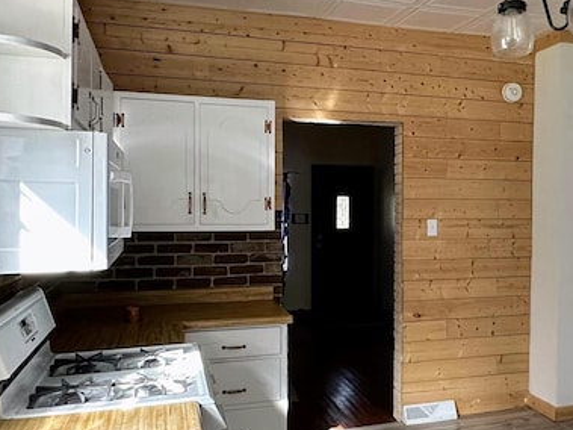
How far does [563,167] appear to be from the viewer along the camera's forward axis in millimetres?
3553

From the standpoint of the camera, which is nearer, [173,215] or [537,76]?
[173,215]

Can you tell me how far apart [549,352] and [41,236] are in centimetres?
321

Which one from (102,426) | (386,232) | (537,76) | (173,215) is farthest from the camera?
(386,232)

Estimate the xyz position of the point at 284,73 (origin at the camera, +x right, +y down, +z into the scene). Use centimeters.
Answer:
(-1, -87, 349)

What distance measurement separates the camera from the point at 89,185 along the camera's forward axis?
1.83m

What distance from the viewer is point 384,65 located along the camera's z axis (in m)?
3.62

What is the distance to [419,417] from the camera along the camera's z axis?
12.0 feet

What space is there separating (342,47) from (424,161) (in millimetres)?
902

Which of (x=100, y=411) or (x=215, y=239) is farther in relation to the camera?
(x=215, y=239)

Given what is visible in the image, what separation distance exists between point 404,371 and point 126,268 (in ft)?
6.08

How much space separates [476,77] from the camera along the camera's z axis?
12.3 ft

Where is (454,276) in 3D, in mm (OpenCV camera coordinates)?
(1132, 413, 3750)

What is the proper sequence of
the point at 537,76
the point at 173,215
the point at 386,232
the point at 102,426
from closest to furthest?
the point at 102,426 < the point at 173,215 < the point at 537,76 < the point at 386,232

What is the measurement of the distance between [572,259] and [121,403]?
2956mm

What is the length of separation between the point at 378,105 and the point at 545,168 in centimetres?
123

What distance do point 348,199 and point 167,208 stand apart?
403 centimetres

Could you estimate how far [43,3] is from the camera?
69.2 inches

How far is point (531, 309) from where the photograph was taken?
385 cm

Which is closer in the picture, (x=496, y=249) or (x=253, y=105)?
(x=253, y=105)

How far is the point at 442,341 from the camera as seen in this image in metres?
3.74

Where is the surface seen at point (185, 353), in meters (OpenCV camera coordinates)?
(-0.40, 0.55, 2.35)

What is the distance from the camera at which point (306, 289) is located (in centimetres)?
678
